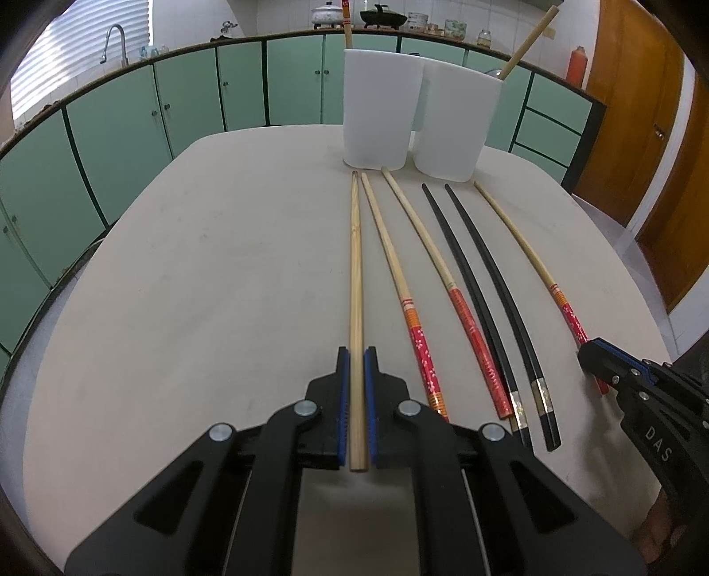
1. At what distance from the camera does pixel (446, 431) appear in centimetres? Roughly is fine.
7 cm.
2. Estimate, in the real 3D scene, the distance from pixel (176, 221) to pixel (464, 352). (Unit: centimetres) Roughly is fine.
24 cm.
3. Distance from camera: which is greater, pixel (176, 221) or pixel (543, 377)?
Pixel (176, 221).
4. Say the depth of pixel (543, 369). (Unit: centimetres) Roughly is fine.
13 cm.
